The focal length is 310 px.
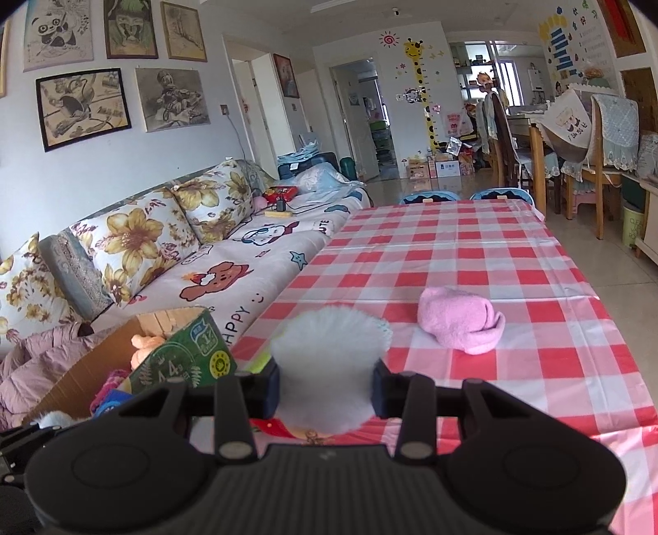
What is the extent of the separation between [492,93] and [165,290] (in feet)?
7.42

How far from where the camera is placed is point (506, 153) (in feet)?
6.08

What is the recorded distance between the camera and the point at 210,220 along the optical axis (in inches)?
56.56

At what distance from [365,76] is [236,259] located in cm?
497.8

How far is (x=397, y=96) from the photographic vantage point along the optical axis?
11.878 ft

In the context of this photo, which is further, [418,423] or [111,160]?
[111,160]

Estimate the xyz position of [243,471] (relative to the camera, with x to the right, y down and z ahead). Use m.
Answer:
(-0.016, 0.035, 0.050)

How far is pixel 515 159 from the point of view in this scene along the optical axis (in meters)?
1.75

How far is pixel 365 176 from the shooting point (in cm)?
470.3

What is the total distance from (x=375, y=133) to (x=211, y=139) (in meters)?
3.94

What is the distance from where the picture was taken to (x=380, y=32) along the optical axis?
10.375 ft

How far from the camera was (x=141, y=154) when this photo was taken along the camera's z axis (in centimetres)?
135.0

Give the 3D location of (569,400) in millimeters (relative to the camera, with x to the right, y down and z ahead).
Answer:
(251, 116, 230)

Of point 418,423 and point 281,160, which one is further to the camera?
point 281,160

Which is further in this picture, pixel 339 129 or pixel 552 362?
pixel 339 129

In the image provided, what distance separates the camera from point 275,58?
2.63m

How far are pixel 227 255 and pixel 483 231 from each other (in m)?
1.01

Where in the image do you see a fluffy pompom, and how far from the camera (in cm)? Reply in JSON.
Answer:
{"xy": [329, 366], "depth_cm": 12.1}
